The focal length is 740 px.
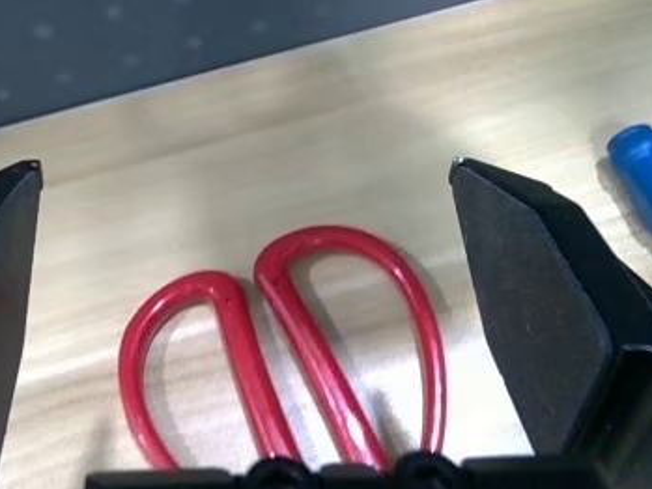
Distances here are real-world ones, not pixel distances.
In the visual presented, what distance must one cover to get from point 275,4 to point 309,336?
11.8cm

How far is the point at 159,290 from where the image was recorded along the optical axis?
0.234m

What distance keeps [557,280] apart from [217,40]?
0.632 feet

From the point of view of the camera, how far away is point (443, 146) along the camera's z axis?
0.264 m

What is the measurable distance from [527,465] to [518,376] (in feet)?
0.156

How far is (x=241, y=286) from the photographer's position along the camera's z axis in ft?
0.796

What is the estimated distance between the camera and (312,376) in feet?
0.717

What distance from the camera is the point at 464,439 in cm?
21.8

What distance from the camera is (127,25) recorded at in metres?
0.241

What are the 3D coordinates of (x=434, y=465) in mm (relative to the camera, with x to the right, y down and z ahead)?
(9, 19, 67)

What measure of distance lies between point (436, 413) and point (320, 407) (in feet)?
0.108

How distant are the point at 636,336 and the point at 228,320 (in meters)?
0.153

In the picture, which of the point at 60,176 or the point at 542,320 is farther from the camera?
the point at 60,176

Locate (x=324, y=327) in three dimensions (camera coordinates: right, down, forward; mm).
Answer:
(-1, 26, 237)

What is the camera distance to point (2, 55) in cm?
23.6

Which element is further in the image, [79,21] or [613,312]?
[79,21]

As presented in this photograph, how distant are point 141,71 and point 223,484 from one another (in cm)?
22.7

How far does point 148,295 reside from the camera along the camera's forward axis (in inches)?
9.53

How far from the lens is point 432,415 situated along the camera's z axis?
22.0cm

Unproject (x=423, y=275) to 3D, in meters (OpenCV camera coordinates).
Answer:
(0.030, 0.009, 0.241)

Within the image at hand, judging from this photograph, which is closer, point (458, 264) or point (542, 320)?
point (542, 320)
